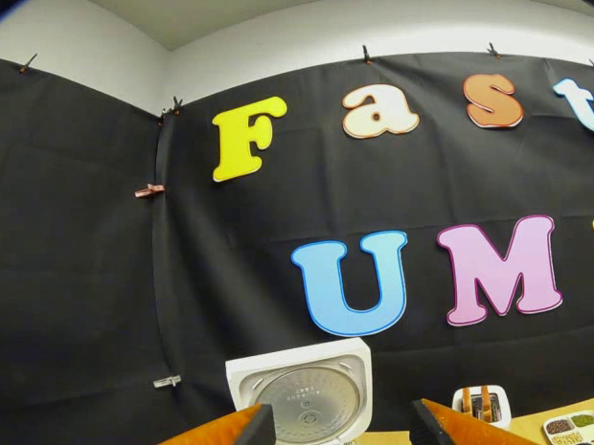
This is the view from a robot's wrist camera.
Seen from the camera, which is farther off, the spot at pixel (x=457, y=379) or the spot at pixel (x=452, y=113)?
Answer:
the spot at pixel (x=452, y=113)
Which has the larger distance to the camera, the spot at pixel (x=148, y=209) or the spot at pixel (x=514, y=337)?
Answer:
the spot at pixel (x=148, y=209)
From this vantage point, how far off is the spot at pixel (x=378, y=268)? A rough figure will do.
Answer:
801 mm
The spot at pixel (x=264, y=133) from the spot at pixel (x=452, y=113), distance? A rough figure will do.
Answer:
612 mm
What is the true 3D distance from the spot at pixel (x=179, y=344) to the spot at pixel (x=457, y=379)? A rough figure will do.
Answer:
894 mm
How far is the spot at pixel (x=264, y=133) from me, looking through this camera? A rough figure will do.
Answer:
1003 mm
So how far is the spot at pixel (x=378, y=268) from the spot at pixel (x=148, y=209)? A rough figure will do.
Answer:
828 mm
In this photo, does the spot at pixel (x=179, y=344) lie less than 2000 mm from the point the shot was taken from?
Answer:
yes
